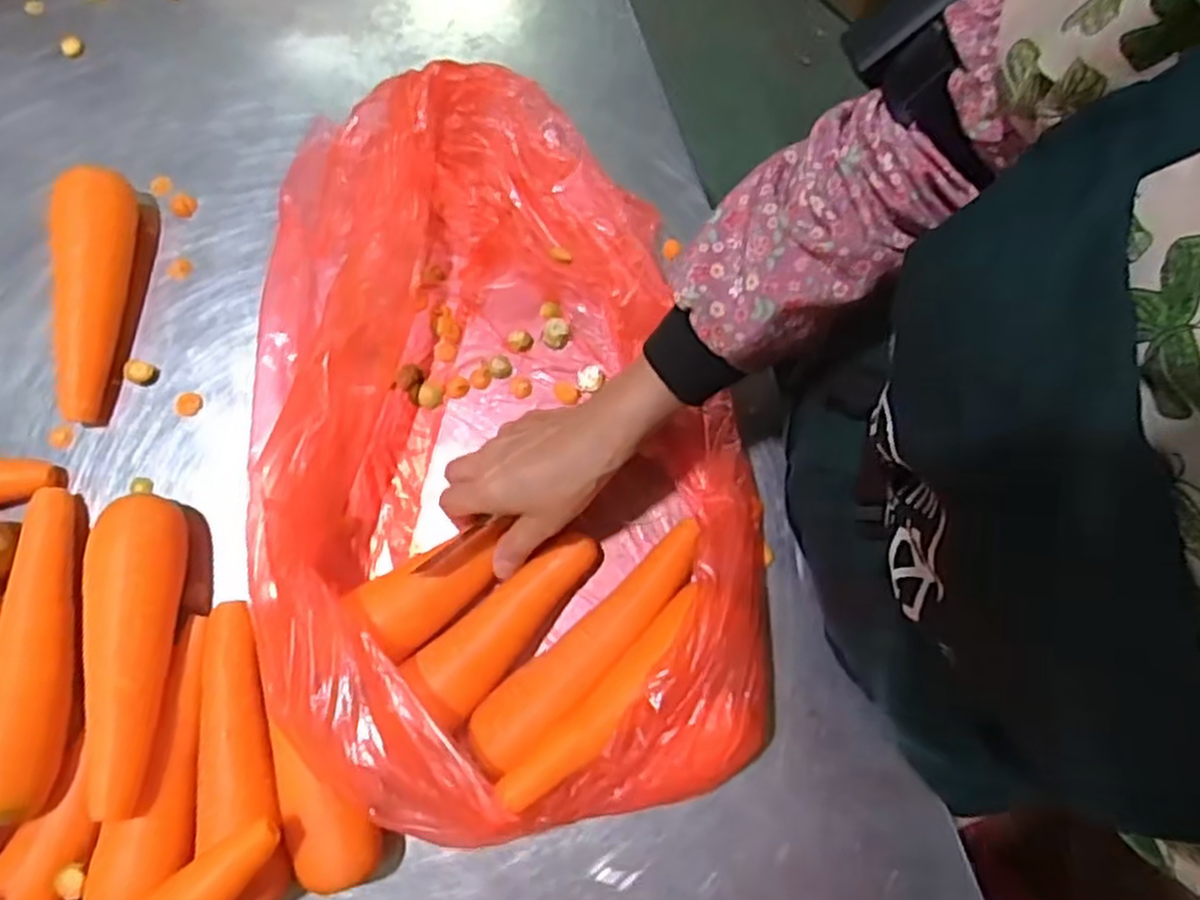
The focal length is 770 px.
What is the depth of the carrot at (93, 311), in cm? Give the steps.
Opposite edges: (93, 166), (93, 425)
Actual span ≈ 18.6 cm
Span in the image = 425 − 166 = 259 px
Depth = focal length × actual span ÷ span in the image = 770 × 18.6 ÷ 259 = 55.3 cm
